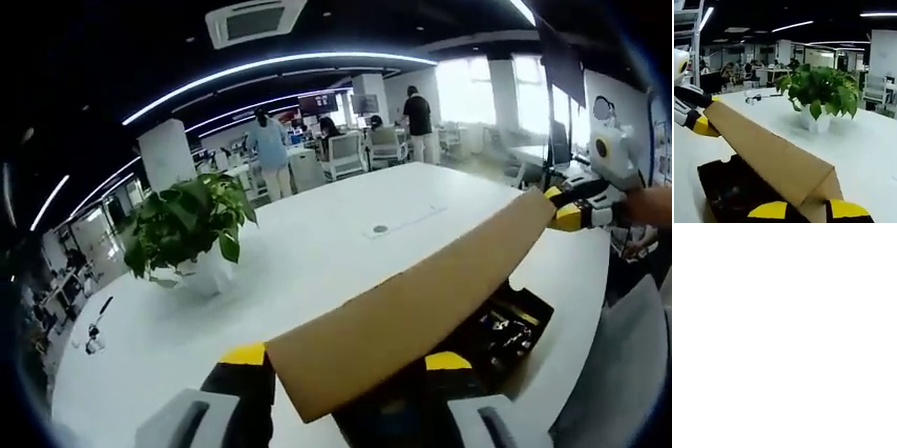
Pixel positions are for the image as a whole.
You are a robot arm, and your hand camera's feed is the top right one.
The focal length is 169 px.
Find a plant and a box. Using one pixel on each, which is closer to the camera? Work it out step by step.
Plant: pixel (819, 94), depth ≈ 65.4 cm
Box: pixel (739, 193), depth ≈ 33.5 cm
Comparison: 33.5 < 65.4
Answer: box
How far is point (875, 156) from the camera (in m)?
0.569
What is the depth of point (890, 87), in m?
2.999
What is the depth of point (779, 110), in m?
1.036
